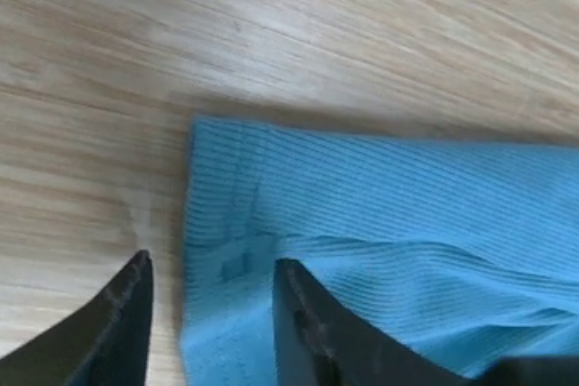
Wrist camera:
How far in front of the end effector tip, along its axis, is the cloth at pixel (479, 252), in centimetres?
Something like 1.5 cm.
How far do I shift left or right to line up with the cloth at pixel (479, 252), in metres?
Probably 0.072 m to the right.
